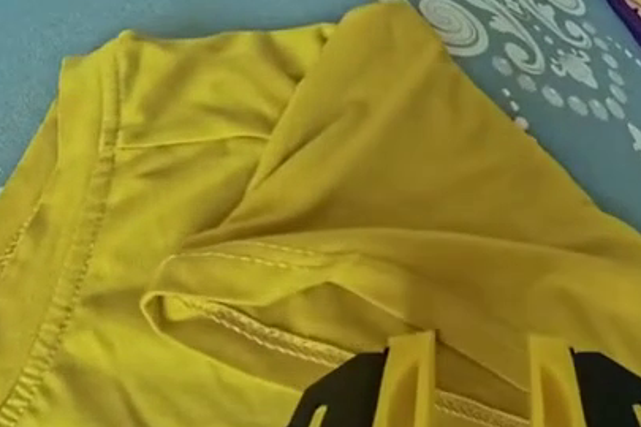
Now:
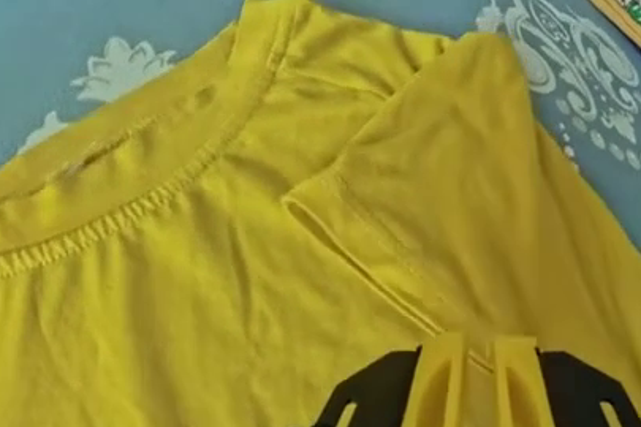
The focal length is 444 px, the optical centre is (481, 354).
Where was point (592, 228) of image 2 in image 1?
[565, 222]
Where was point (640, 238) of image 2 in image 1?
[622, 209]
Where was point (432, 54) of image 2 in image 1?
[316, 51]
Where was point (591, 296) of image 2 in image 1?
[578, 313]
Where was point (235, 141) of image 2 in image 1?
[87, 277]
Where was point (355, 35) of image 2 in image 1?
[208, 63]
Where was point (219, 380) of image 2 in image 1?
out of view
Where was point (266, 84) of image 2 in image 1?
[105, 180]
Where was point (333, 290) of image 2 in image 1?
out of view
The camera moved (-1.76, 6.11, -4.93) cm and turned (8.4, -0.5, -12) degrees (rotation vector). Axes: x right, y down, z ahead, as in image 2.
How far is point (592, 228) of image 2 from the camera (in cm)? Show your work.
Match in image 1: (565, 222)
Lens distortion: small
Without the rotation = (565, 222) rotated by (-8.4, 0.5, 12) degrees = (585, 310)
Parallax in y = 310 - 228 = 82 px
Pixels from centre = 310 - 354 = -44 px
Depth = (focal length × move down - pixels from centre × move ahead) / parallax = (444 × 6.11 - (-44) × (-4.93)) / 82 = (2712.84 - 216.92) / 82 = 2495.92 / 82 = 30.4 cm
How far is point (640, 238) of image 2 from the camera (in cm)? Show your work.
Match in image 1: (622, 209)
Lens distortion: too large to triangulate
Estimated depth ≈ 34.1 cm
